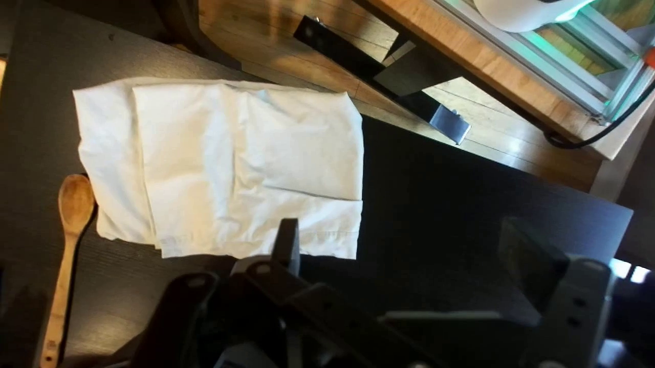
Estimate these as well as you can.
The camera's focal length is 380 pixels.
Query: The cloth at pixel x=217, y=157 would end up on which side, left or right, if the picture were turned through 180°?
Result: Right
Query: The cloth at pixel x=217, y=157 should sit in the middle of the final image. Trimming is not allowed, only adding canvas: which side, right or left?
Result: Left
